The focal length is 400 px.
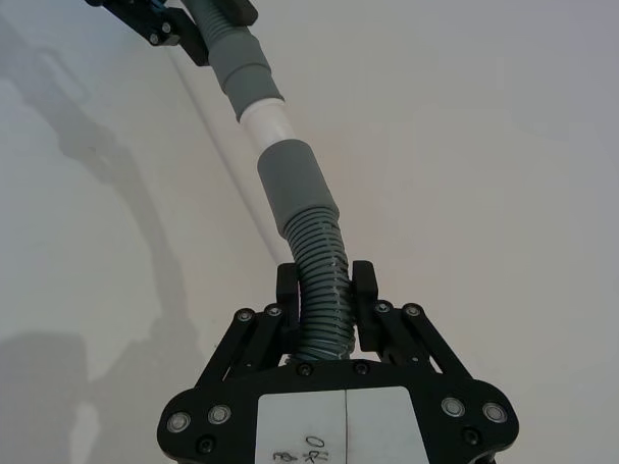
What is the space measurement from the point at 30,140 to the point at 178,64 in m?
0.298

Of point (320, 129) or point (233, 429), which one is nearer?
point (233, 429)

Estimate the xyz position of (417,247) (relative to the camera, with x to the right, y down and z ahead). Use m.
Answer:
(0.118, 0.017, 0.436)

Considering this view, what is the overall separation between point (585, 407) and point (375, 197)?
0.286 m

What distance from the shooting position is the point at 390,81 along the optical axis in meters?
0.476

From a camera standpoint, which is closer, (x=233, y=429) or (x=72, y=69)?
(x=233, y=429)

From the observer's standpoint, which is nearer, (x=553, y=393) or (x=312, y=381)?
(x=312, y=381)

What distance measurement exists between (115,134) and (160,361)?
25.3 cm

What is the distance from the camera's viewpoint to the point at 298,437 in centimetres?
9.9

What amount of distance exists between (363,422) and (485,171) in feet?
1.254

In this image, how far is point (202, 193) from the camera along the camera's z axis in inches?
18.31

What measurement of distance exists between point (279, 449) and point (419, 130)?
0.415m

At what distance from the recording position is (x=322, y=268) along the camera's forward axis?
6.70 inches

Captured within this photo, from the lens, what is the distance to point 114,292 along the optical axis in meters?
0.321

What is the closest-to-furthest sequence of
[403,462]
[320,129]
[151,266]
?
[403,462] → [151,266] → [320,129]

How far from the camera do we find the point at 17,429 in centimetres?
23.1

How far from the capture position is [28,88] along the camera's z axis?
0.386 metres

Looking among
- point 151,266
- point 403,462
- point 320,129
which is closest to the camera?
point 403,462

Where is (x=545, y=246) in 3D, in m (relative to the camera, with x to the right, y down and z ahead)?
(0.231, 0.014, 0.390)

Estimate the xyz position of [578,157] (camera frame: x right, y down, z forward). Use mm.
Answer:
(268, -74, 396)

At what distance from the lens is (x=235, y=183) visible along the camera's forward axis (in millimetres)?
519

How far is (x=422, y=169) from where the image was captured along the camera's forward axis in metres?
0.444

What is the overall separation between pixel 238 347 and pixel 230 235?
1.059 ft
